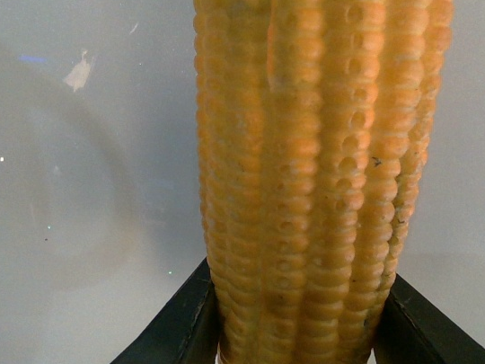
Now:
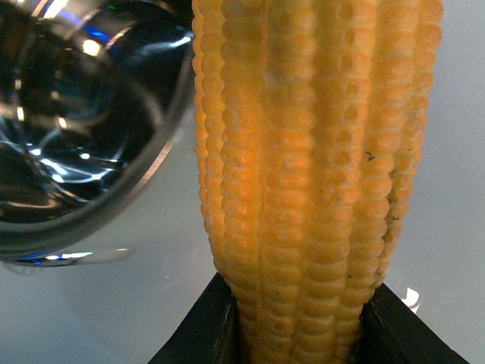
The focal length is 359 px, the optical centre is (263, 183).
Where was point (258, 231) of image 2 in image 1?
moved
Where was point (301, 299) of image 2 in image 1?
moved
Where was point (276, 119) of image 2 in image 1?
moved
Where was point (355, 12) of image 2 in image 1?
moved
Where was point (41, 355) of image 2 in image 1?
out of view
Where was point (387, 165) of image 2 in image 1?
moved
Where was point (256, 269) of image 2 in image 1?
moved
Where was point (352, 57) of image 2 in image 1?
moved
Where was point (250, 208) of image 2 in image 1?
moved
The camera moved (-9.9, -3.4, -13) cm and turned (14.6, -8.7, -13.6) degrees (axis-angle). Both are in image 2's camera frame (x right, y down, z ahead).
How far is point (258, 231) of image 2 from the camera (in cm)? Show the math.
In image 1: it moved, so can't triangulate
Estimated depth ≈ 6.8 cm
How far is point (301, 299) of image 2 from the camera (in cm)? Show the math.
In image 1: it moved, so can't triangulate
Estimated depth ≈ 6.8 cm
